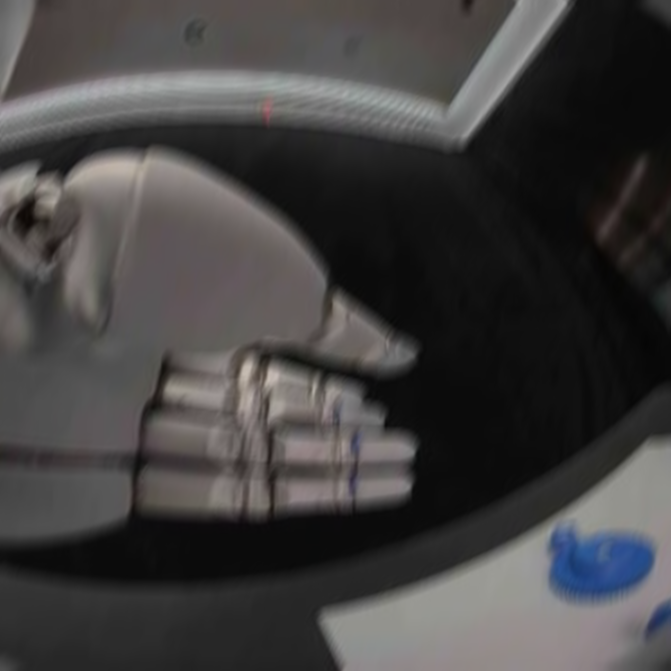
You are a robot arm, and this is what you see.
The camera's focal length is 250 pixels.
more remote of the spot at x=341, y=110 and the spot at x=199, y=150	spot at x=341, y=110
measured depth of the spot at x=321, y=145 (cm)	112
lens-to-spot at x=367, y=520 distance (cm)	50
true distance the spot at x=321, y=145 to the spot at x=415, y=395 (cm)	132
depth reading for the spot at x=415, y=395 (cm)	65
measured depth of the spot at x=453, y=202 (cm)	105
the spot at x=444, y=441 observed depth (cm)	61
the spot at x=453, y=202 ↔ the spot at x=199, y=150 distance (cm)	108
